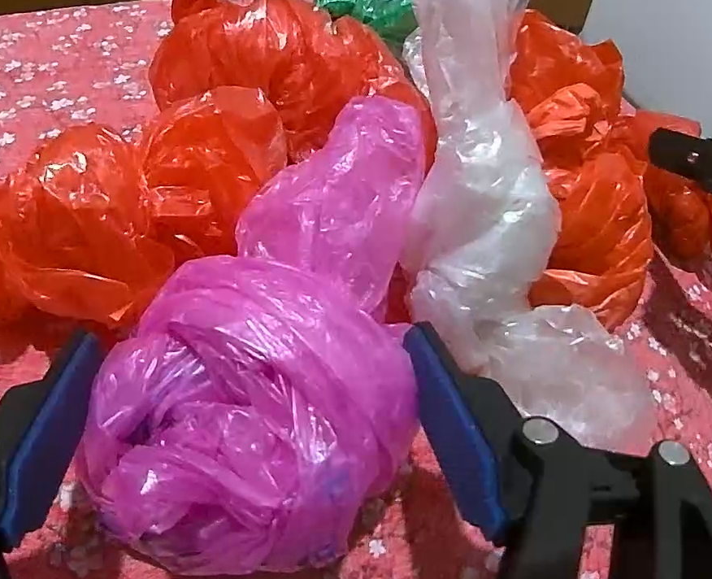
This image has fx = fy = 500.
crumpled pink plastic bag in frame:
yes
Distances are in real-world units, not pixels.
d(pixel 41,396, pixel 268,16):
0.17 m
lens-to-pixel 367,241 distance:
0.12 m
